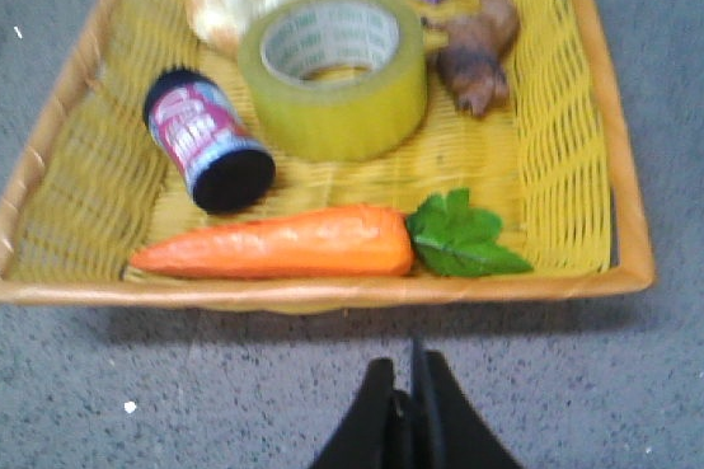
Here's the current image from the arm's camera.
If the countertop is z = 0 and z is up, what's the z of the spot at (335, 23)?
4.4 cm
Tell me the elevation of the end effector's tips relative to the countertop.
17.5 cm
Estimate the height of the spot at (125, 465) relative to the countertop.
0.0 cm
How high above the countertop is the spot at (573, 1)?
7.0 cm
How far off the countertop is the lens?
28.8 cm
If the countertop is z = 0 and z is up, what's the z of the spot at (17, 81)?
0.0 cm
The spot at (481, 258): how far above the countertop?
4.5 cm
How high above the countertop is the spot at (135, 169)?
2.5 cm
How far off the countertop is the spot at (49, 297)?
7.1 cm
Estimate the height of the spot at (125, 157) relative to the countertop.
3.1 cm
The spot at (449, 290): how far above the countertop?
6.6 cm
